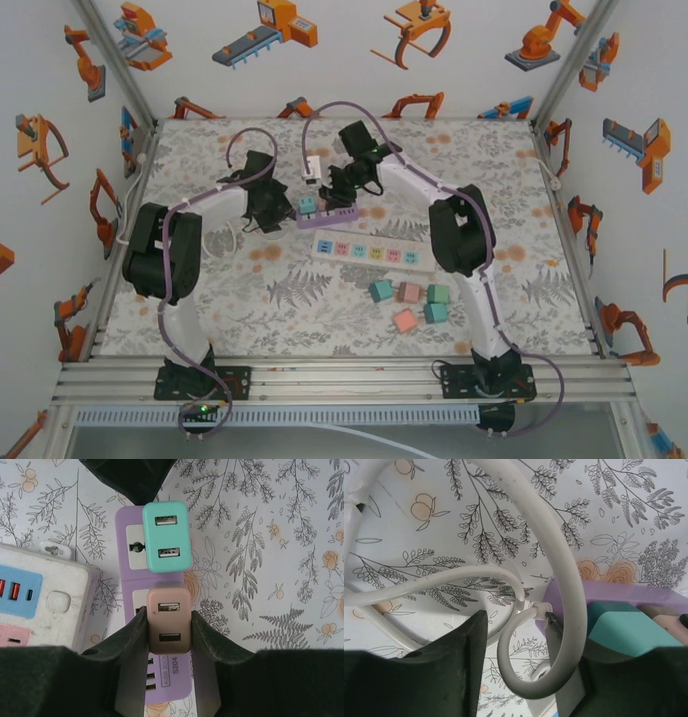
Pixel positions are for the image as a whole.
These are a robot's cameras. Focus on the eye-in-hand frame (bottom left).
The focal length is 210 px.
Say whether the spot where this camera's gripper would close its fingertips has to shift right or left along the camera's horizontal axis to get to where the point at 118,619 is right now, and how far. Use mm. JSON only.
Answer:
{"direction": "left", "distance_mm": 48}

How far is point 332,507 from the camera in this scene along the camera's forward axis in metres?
0.21

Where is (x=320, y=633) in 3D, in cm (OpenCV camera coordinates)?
(15.7, 4.9, 22.3)

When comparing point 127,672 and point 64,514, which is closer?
point 127,672

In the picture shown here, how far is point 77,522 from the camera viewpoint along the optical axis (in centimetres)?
18.2

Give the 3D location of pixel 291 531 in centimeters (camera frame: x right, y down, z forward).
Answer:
(11.8, -5.5, 21.0)

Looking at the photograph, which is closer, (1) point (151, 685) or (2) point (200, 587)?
(1) point (151, 685)

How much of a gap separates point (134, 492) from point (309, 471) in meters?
0.18

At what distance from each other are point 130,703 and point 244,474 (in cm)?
21.0

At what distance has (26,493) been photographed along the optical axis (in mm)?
175

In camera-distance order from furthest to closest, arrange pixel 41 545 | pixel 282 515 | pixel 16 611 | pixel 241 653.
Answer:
pixel 282 515 > pixel 41 545 > pixel 16 611 > pixel 241 653

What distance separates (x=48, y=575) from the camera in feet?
0.51

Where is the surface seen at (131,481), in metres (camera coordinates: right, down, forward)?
(-0.027, -0.068, 0.134)

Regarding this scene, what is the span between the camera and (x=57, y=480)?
6.99 inches

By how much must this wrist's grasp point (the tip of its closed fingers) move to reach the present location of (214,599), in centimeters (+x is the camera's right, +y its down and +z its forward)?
(4.1, -0.8, 5.5)

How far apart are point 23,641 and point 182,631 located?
0.400 feet

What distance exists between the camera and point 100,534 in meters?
0.19

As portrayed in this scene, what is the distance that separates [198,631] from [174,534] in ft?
0.18

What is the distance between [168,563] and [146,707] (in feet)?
0.52

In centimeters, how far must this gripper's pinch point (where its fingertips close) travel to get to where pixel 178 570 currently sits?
4.1

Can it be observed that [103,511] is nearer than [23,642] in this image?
No

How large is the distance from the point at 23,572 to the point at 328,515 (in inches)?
11.08

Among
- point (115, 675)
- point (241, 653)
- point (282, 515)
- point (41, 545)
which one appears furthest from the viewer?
point (282, 515)

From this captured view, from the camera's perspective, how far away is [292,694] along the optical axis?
30 millimetres

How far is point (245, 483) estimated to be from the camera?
7.85 inches

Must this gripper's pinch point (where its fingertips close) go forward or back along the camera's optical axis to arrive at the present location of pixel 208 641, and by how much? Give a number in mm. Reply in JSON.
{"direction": "back", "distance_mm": 61}

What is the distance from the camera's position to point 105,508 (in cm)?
18.4
